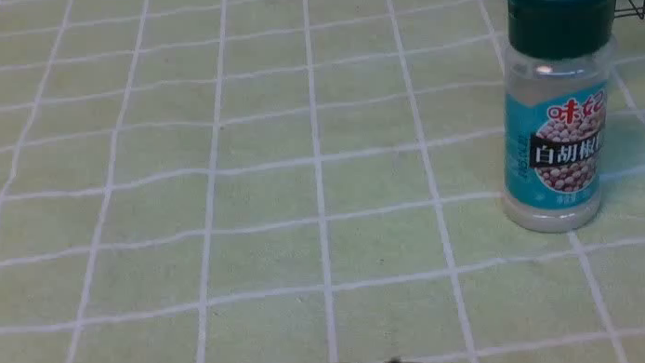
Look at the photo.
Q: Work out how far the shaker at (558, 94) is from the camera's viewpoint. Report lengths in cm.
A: roughly 28cm
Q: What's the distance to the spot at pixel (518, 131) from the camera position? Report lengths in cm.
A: roughly 30cm
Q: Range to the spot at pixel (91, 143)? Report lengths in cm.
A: roughly 41cm
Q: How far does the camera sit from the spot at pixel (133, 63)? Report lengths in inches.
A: roughly 18in
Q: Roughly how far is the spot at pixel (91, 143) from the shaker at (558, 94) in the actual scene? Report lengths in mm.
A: roughly 231mm
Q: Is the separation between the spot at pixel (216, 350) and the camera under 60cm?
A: yes
